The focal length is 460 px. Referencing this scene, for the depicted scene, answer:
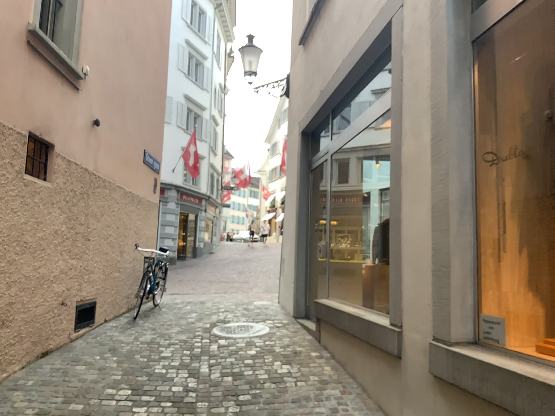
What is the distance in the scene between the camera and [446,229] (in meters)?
2.63

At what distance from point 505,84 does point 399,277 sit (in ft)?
4.53

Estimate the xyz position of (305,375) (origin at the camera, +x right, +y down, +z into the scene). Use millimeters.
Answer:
(281, 1436, 4004)

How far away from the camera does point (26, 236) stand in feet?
12.8

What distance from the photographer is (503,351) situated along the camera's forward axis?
228cm

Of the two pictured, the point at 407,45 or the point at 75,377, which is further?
the point at 75,377

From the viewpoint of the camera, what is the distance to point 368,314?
3.78 m

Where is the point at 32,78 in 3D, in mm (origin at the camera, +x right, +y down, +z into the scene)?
(-2046, -1108, 3953)

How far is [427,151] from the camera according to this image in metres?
2.88

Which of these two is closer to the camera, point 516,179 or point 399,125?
point 516,179

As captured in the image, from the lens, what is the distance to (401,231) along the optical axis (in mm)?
3203

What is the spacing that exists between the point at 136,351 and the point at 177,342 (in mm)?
504

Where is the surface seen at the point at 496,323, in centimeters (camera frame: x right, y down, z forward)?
(118, 60, 244)

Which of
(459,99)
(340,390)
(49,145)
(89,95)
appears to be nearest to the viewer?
(459,99)

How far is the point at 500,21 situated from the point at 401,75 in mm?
869

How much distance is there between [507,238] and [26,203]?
3631mm

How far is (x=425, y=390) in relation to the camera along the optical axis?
2762 millimetres

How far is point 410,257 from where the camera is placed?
3053mm

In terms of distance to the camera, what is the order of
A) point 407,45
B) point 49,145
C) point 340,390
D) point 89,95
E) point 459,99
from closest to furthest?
point 459,99 < point 407,45 < point 340,390 < point 49,145 < point 89,95

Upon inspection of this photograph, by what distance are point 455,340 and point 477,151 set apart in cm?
106

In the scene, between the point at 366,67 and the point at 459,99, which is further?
the point at 366,67

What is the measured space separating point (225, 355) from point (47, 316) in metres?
1.70

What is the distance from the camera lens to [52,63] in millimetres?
4211
